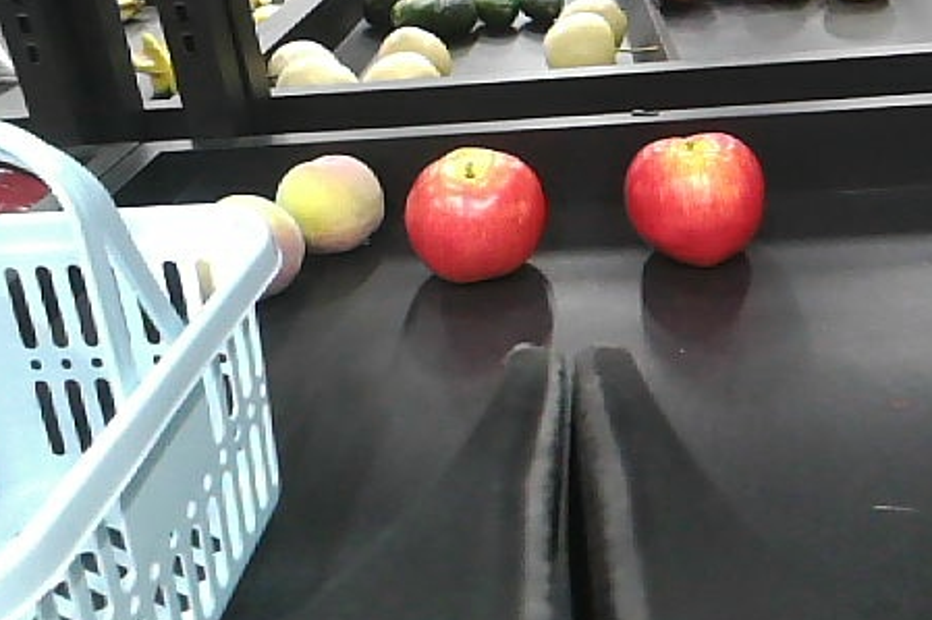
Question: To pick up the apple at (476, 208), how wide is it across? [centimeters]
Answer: 9.9 centimeters.

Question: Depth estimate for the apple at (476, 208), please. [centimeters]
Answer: 69.4 centimeters.

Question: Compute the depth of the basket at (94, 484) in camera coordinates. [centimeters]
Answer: 32.4 centimeters.

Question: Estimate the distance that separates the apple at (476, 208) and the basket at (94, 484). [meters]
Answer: 0.387 meters.

